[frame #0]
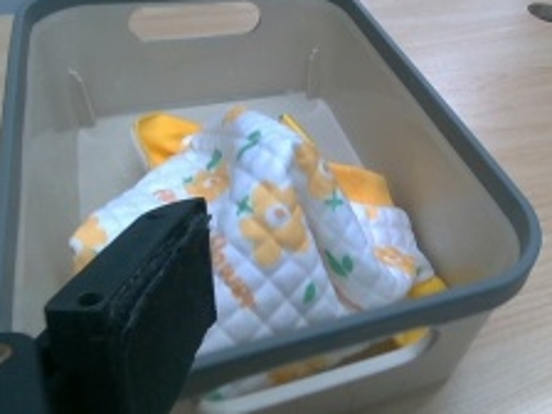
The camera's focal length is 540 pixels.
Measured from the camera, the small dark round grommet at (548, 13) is 54.4 centimeters away.
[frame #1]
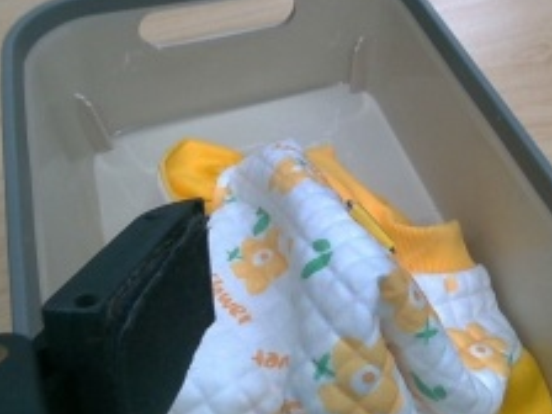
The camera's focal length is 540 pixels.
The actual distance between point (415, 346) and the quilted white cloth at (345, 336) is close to 2.9 centimeters.
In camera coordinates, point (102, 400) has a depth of 7.0 centimeters.
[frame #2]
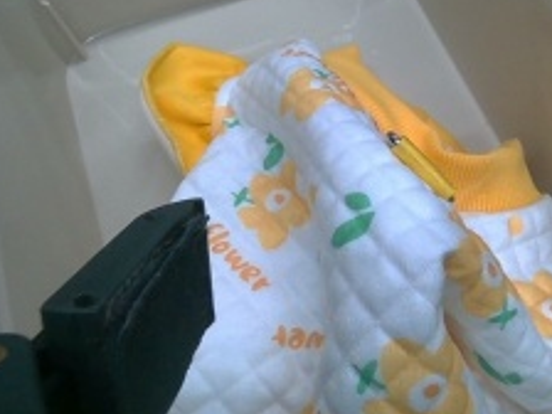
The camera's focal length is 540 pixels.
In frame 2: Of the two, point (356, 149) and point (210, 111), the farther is point (210, 111).
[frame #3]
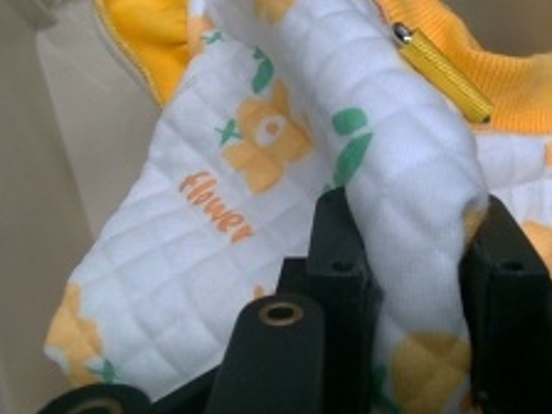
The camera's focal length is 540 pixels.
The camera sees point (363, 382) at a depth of 7.9 centimeters.
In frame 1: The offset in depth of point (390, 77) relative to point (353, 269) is 15.0 centimeters.
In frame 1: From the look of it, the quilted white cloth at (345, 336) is 15.4 centimeters from the camera.
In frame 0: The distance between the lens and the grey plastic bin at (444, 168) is 25.3 centimeters.
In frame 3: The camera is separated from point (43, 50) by 25.2 centimeters.
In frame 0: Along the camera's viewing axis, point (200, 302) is 9.6 centimeters out.
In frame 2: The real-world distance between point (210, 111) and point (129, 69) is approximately 6.7 centimeters.
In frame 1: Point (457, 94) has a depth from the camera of 24.4 centimeters.
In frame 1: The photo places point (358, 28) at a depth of 30.9 centimeters.
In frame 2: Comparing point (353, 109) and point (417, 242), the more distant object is point (353, 109).
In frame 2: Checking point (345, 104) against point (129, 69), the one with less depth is point (345, 104).
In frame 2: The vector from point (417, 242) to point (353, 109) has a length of 5.4 centimeters.
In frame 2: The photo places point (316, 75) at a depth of 17.1 centimeters.
